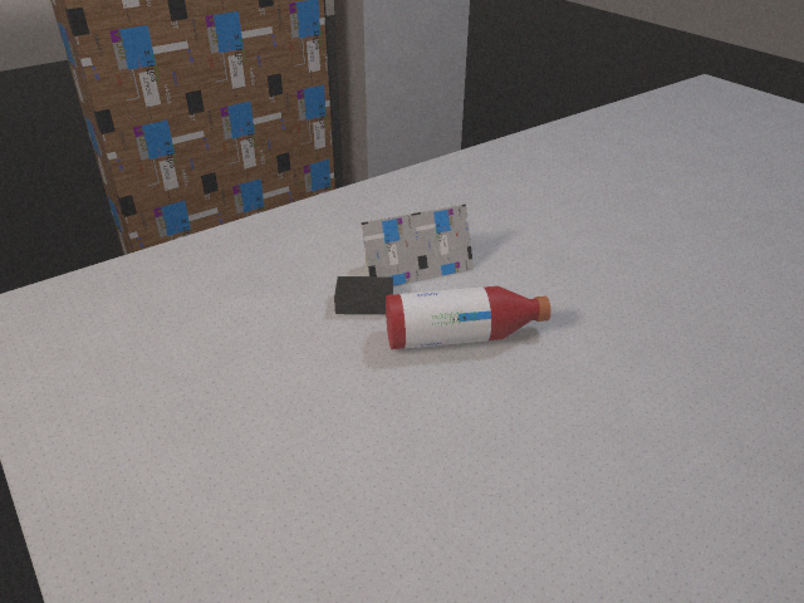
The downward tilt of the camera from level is 37 degrees.
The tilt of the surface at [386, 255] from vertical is 25 degrees.
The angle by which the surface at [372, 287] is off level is 0 degrees.
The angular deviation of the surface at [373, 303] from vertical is 2 degrees.
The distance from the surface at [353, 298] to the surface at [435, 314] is 12 centimetres.
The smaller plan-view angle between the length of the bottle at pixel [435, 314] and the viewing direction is 81 degrees.
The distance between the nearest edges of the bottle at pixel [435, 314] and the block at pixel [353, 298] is 2 centimetres.
